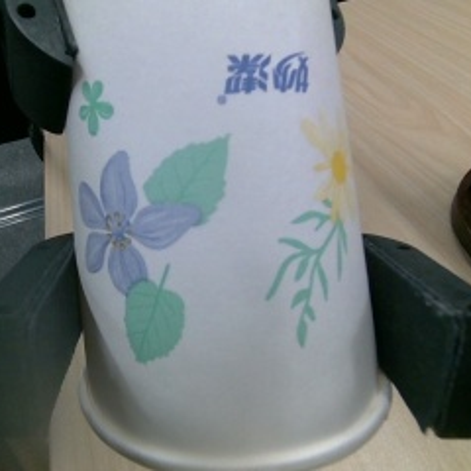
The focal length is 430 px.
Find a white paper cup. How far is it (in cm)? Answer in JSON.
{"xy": [228, 226], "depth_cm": 5.7}
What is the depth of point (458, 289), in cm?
6.5
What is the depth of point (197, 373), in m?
0.060
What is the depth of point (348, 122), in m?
0.285
